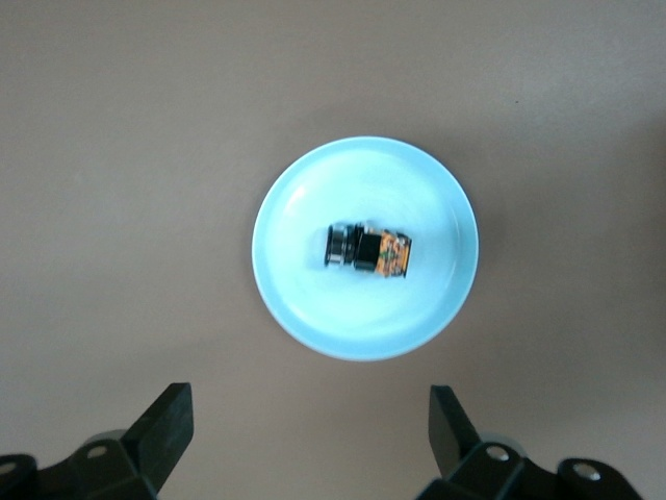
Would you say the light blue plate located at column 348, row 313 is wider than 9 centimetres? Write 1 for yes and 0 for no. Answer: 1
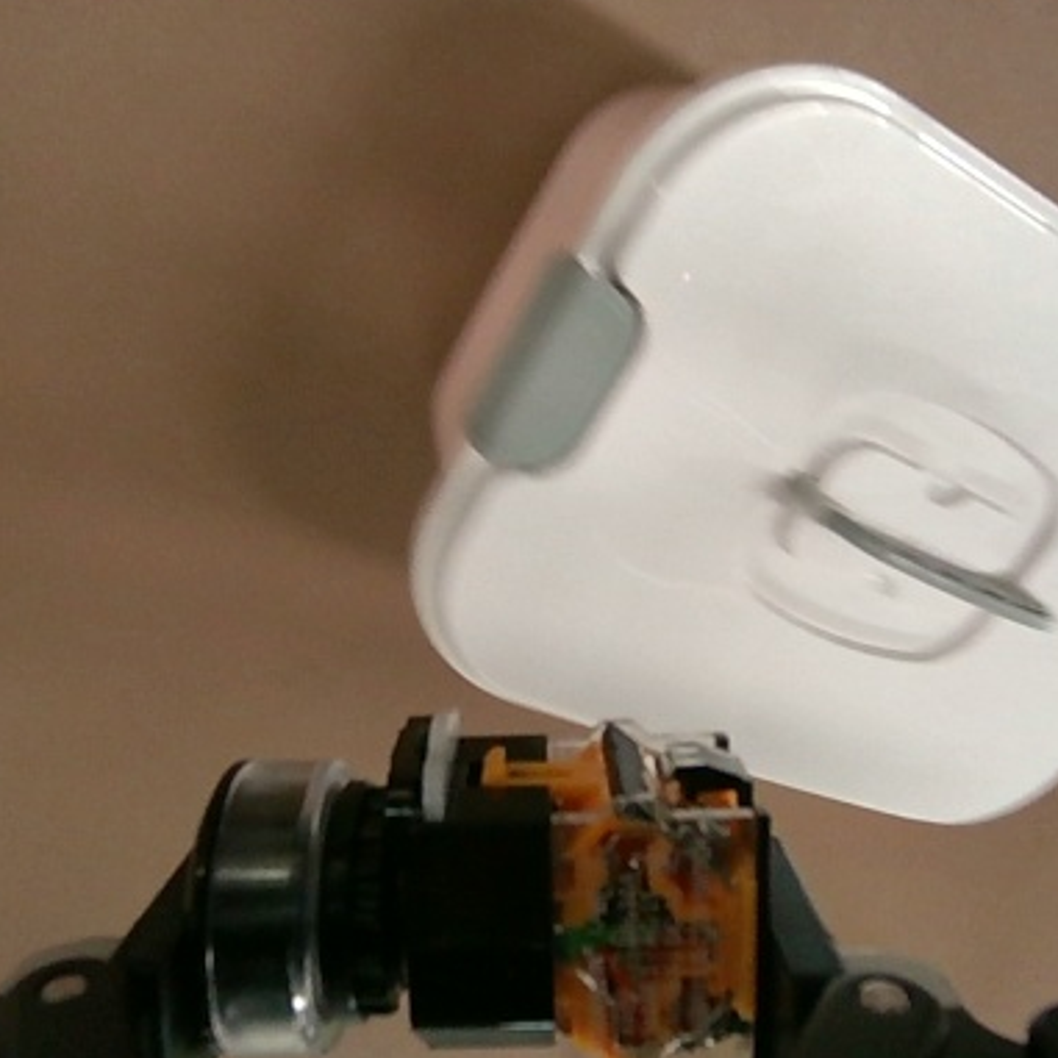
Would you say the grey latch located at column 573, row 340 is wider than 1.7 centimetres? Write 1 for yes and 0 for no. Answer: 1
